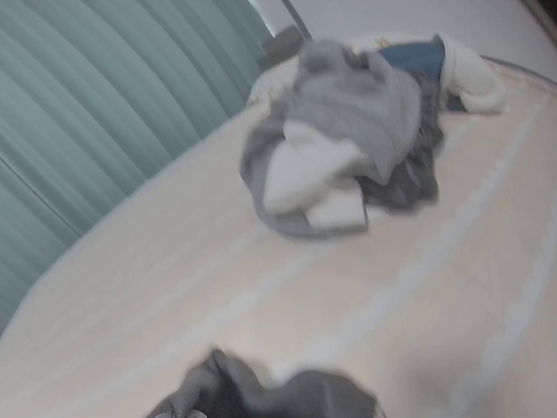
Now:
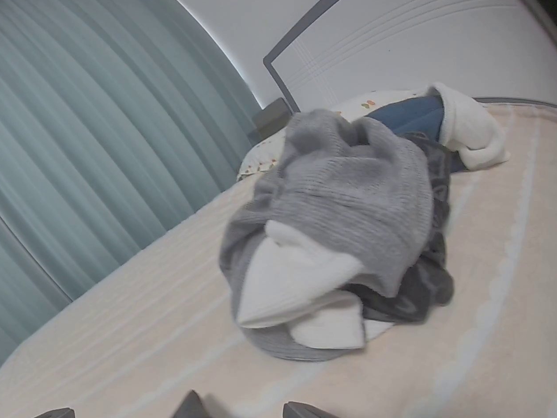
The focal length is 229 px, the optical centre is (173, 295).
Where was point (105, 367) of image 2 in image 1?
[133, 274]
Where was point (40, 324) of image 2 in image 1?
[52, 263]
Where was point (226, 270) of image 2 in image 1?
[246, 176]
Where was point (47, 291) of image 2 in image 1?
[56, 230]
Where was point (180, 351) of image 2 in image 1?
[206, 247]
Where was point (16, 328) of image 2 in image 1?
[29, 270]
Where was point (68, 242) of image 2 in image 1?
[73, 178]
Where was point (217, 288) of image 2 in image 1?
[236, 196]
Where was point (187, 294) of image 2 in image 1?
[206, 205]
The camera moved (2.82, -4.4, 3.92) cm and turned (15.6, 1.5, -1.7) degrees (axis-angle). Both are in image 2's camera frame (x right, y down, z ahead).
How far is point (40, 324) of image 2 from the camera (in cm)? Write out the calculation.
In image 1: (52, 263)
Lens distortion: too large to triangulate
Depth ~ 155.2 cm
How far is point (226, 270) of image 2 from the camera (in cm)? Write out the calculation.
In image 1: (246, 176)
Lens distortion: too large to triangulate
Depth ~ 26.1 cm
